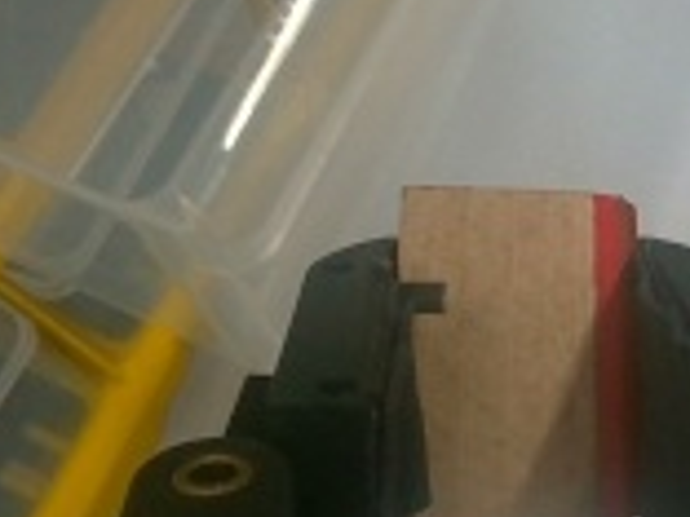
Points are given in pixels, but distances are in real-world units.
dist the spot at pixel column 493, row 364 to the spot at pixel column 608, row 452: 0.6 inches
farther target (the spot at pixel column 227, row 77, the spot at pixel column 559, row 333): the spot at pixel column 227, row 77
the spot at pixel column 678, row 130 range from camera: 13.4 inches
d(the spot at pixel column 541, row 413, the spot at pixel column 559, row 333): 0.3 inches
